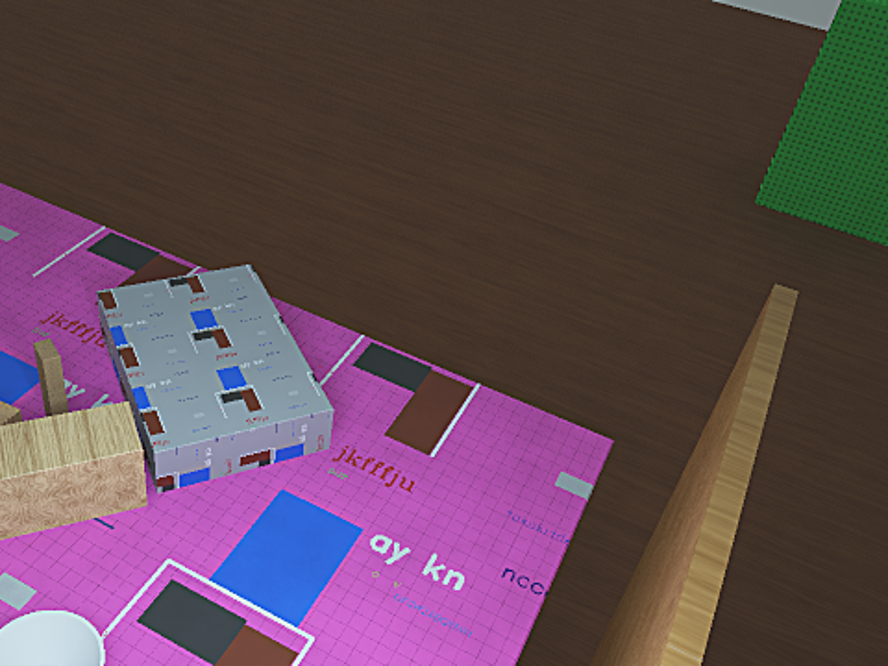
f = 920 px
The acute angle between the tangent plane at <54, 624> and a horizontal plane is 58 deg.
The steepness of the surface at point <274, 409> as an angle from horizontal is 0 deg.
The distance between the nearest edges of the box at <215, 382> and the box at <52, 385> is 5.8 cm.
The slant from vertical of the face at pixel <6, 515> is 0 deg.
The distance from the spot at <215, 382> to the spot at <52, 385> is 15.2 cm.
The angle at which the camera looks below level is 39 deg.
